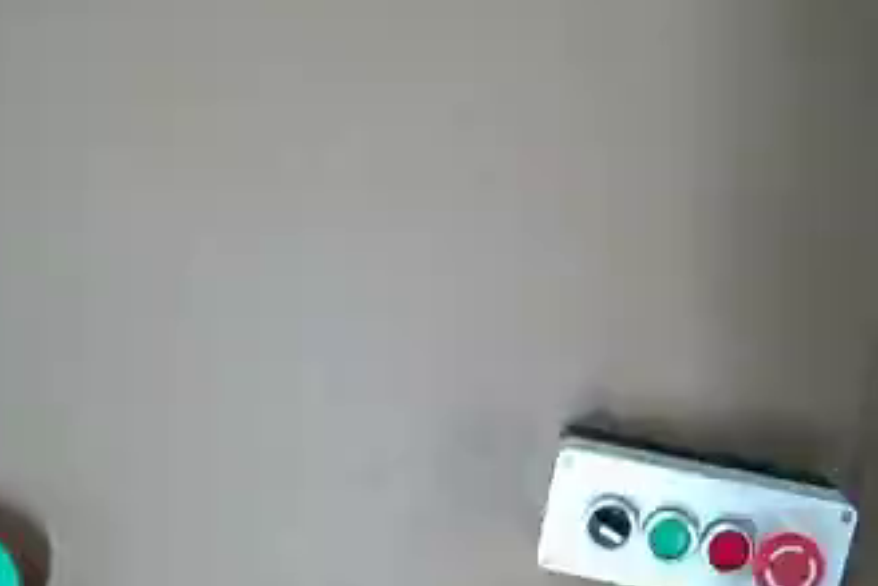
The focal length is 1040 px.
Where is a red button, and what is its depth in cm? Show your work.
Position in the image: (788, 563)
Opposite edges: (756, 567), (823, 567)
Apparent span = 823 - 756 = 67 px
Actual span ~ 3.6 cm
Distance from the camera = focal length * actual span / apparent span = 1040 * 3.6 / 67 = 55.9 cm
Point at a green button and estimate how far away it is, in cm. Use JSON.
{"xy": [670, 536], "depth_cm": 56.9}
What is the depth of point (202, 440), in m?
0.642
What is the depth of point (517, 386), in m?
0.633
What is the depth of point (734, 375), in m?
0.630
